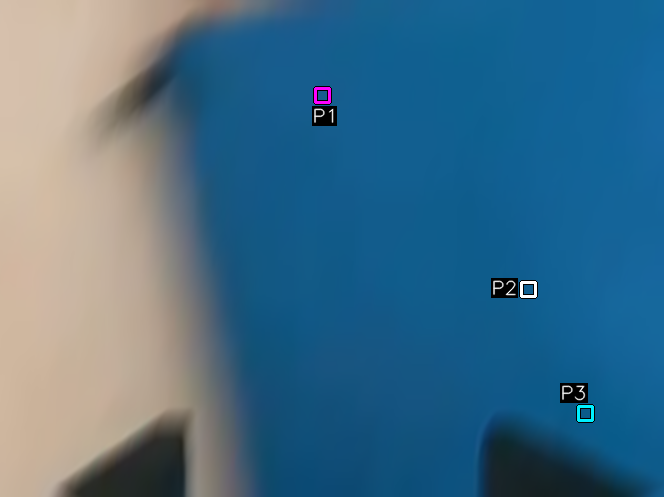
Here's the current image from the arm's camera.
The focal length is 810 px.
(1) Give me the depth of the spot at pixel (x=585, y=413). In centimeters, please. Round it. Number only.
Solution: 17
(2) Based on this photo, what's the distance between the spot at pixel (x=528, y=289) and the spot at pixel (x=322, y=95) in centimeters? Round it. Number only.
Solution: 7
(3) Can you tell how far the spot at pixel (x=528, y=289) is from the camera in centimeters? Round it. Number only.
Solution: 17
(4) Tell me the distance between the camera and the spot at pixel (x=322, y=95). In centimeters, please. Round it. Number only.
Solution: 20
